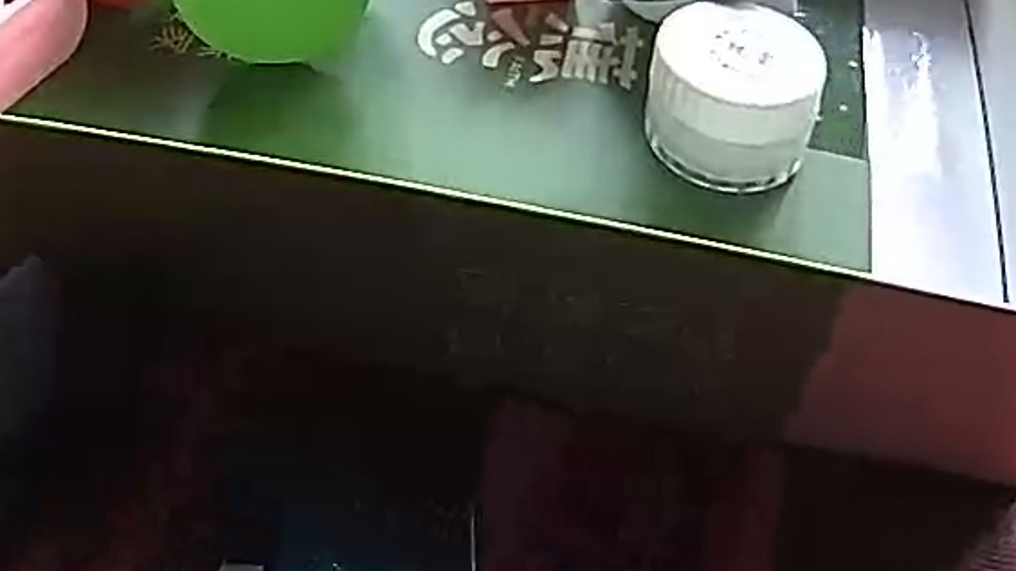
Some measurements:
Jaw opening for the white cap at pixel (732, 76) in cm? Use a full sentence. -> To grasp the white cap at pixel (732, 76), the gripper must open about 2.6cm.
Distance of the pink case at pixel (11, 27) from the lens in cm? Use a full sentence. -> In this image, the depth of the pink case at pixel (11, 27) is roughly 17.8cm.
Find the distance between the white cap at pixel (732, 76) and the camera. Report lengths in cm. Use a full sentence. -> The white cap at pixel (732, 76) has a depth from the camera of 15.9cm.
